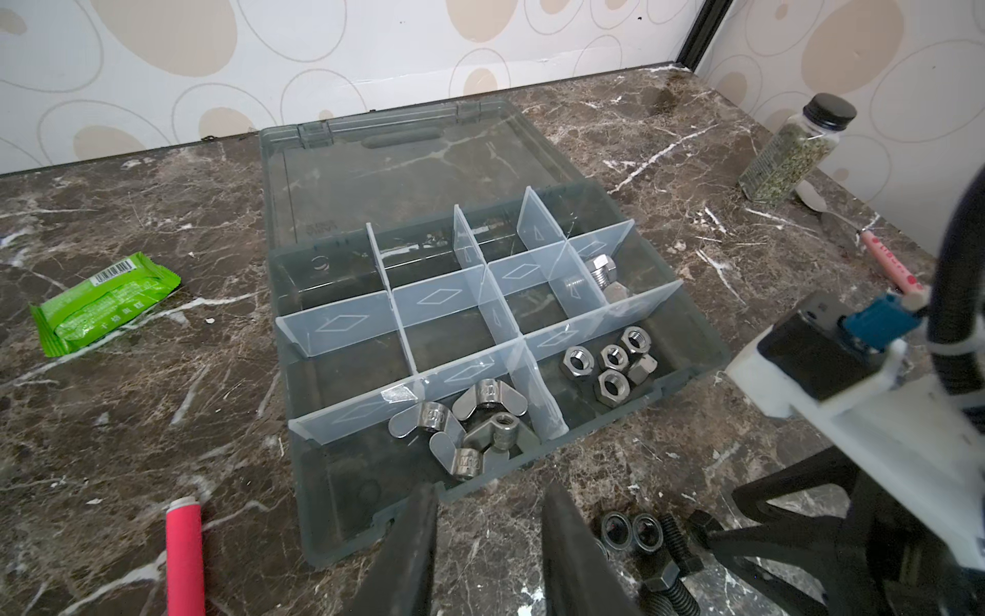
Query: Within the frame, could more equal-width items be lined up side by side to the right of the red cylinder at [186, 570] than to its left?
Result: Yes
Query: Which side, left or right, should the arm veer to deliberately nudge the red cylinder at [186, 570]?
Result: Left
